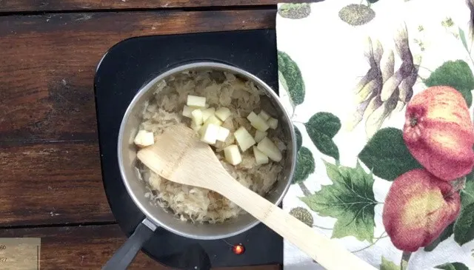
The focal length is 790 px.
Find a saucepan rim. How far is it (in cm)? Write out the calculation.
Pixel: (188, 68)
Opposite edges: (129, 195), (272, 90)
Apparent size = √((272 − 129)² + (195 − 90)²) = 177 px
Real size ≈ 19.0 cm
Distance from the camera = focal length × real size ÷ apparent size = 790 × 19.0 ÷ 177 = 84.8 cm
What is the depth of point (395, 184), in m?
0.930
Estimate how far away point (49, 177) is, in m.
0.942
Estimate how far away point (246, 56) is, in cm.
90.2
